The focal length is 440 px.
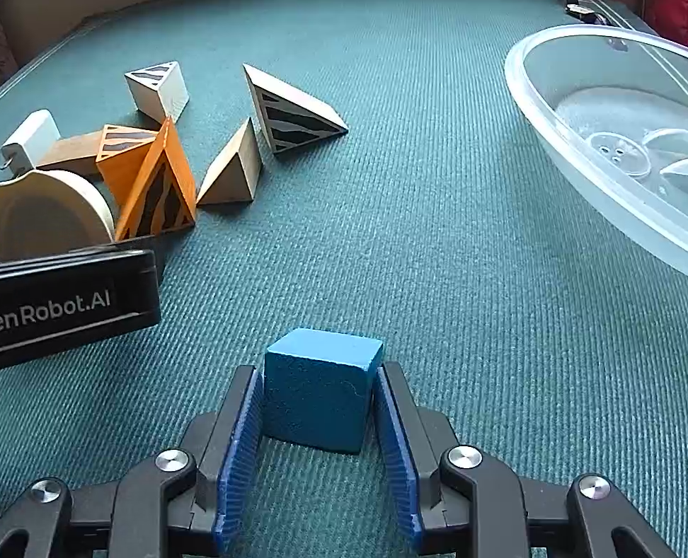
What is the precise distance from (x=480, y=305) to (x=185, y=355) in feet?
0.34

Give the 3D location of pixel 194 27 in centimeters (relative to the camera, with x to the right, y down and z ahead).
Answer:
(-15.5, -26.3, 38.3)

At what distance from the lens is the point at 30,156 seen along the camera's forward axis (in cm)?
22.6

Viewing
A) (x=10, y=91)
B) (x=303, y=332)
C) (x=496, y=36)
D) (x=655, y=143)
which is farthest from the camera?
(x=10, y=91)

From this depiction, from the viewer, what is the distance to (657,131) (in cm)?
20.1

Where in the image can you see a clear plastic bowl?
(681,177)

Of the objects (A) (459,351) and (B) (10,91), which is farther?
(B) (10,91)

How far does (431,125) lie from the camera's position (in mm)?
218

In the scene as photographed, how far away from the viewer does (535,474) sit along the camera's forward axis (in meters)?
0.11

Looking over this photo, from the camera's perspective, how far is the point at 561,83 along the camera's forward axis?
229 millimetres

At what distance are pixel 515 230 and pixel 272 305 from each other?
10.0 cm

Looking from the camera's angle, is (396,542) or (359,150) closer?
(396,542)

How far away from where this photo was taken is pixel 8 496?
0.358ft

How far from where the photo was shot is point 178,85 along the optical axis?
25.0cm

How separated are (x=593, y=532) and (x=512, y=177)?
16.1 cm

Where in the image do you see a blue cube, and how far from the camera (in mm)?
(320,397), 119 mm

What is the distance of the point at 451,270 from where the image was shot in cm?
15.8

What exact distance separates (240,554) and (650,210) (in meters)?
0.17

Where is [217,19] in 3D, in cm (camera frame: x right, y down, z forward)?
(-13.2, -27.5, 39.0)
